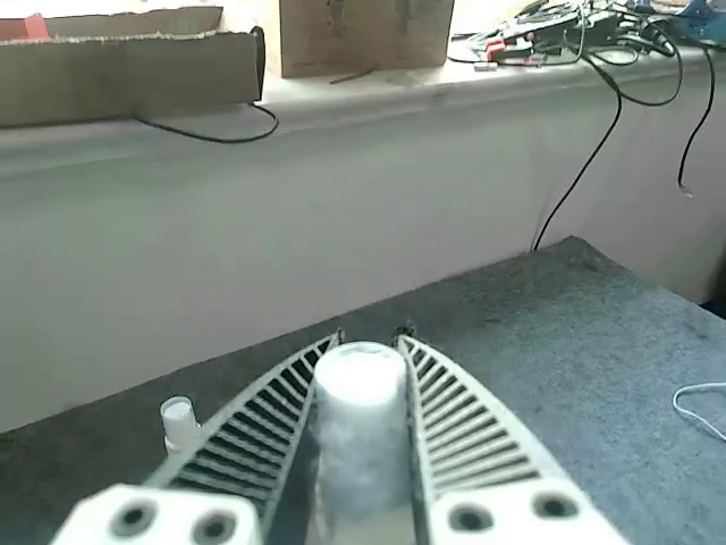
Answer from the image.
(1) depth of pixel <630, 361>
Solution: Roughly 538 mm
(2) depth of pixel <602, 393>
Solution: Roughly 500 mm
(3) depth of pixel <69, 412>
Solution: Roughly 467 mm
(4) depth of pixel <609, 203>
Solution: Roughly 762 mm
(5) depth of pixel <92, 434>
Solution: Roughly 451 mm
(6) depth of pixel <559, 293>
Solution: Roughly 639 mm
